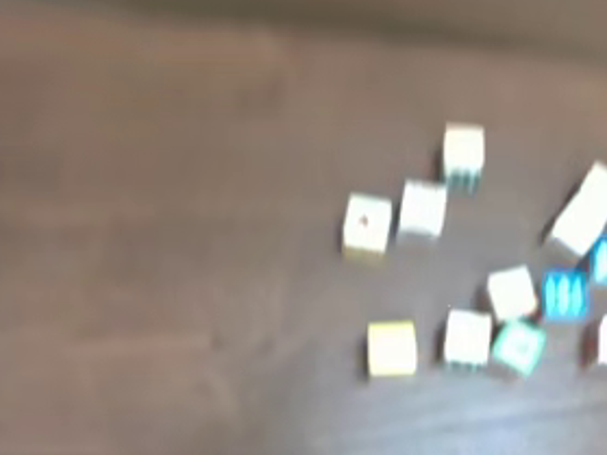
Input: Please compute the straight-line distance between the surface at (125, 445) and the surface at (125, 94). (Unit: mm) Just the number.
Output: 259
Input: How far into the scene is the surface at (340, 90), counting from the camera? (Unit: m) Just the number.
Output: 0.574
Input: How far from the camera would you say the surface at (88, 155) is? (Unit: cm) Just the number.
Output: 55.7
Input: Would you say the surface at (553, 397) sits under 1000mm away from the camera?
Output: yes
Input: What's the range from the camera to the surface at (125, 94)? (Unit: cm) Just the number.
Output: 57.6
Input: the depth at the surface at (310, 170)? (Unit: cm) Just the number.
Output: 54.8
